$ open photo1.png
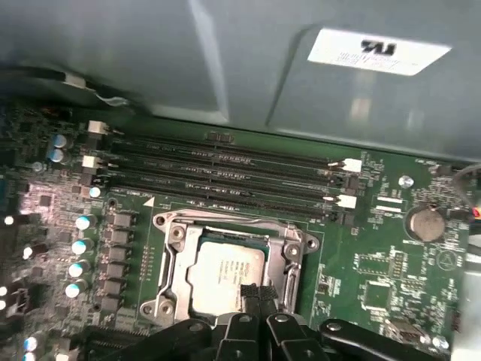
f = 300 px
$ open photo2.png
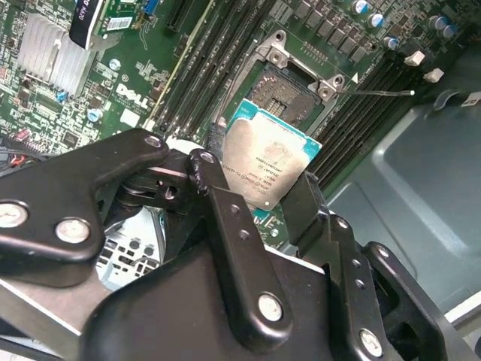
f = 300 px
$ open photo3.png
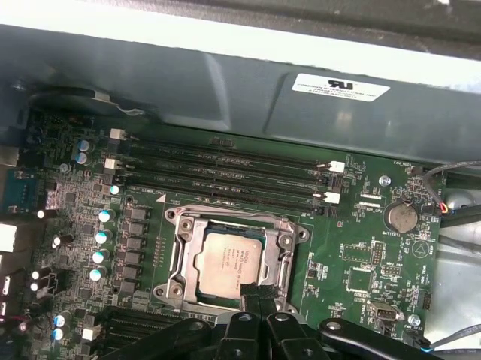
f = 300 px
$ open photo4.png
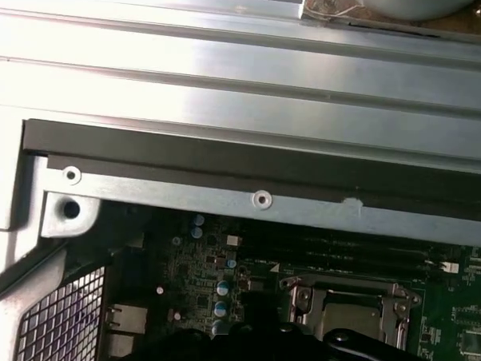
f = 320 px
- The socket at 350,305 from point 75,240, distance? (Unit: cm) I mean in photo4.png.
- 19 centimeters
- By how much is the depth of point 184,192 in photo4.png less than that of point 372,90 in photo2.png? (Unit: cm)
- 15 centimeters
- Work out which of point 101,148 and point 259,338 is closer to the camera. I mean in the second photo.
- Point 259,338
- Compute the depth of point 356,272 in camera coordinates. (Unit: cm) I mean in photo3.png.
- 21 centimeters
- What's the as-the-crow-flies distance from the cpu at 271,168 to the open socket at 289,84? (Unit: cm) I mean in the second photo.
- 11 centimeters
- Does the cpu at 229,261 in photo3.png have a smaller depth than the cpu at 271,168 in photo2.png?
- No
